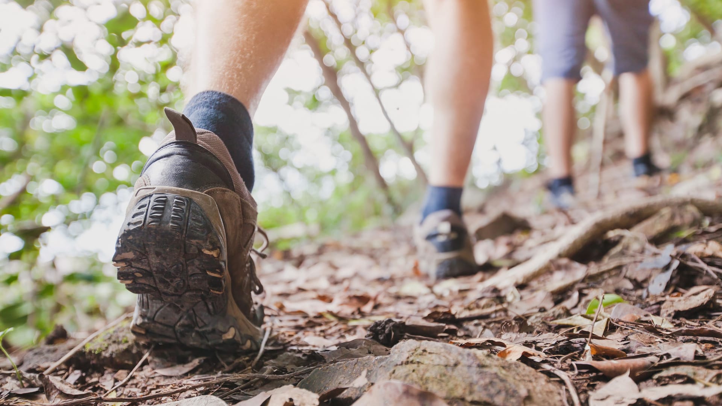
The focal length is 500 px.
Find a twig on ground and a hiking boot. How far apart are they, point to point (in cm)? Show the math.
Twig on ground: pixel (176, 390), depth ≈ 37.3 cm
Hiking boot: pixel (190, 245), depth ≈ 36.6 cm
Offset in the image plane ≈ 11.1 cm
Depth offset = 37.3 - 36.6 = 0.7 cm
Straight-line distance = √(offset in the image plane² + depth offset²) = √(11.1² + 0.7²) = 11.1 cm
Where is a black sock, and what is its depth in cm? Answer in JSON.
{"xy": [226, 127], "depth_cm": 43.3}
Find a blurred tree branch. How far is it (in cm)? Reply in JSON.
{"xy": [346, 108], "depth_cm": 166.8}
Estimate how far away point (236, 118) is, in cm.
44.0
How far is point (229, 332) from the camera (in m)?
0.42
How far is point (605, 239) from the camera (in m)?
0.65
